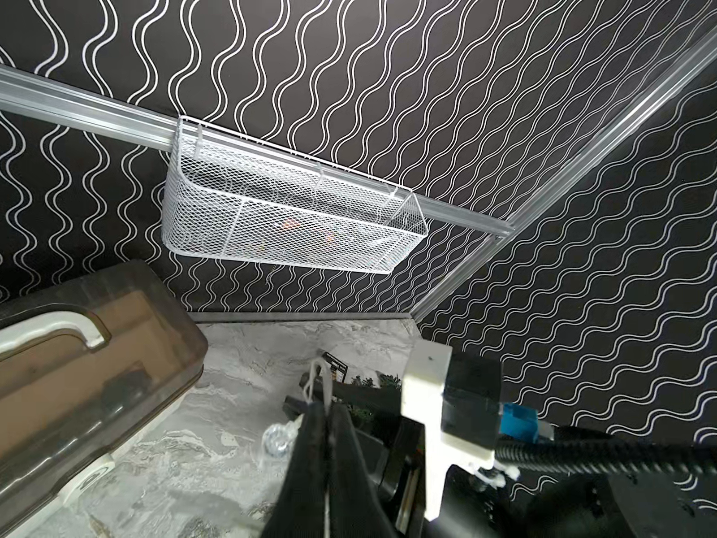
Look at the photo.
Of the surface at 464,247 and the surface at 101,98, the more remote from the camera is the surface at 464,247.
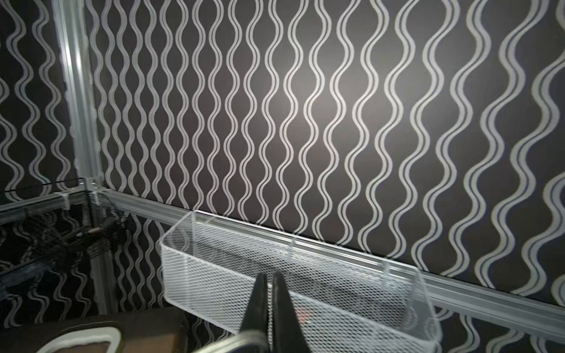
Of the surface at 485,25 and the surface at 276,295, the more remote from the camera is the surface at 485,25.
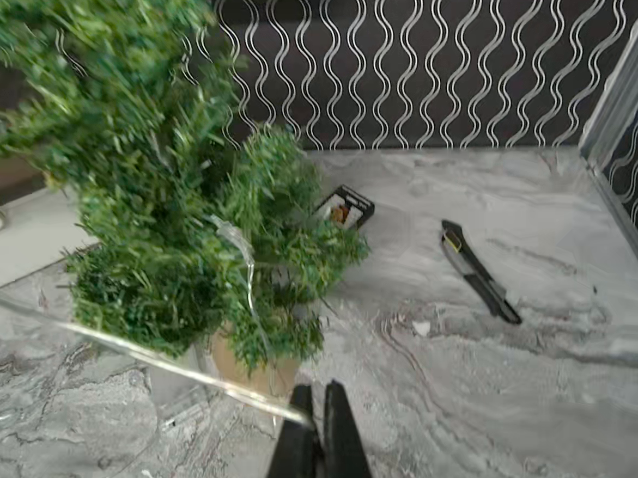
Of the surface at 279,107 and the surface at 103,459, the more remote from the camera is the surface at 279,107.
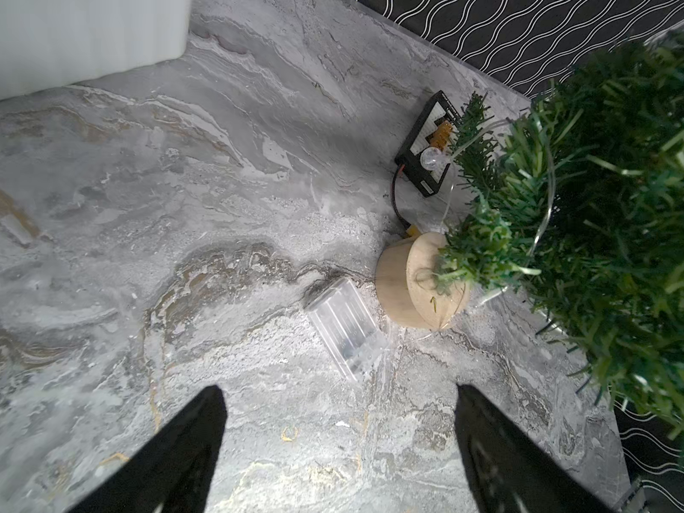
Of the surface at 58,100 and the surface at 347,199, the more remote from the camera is the surface at 347,199.
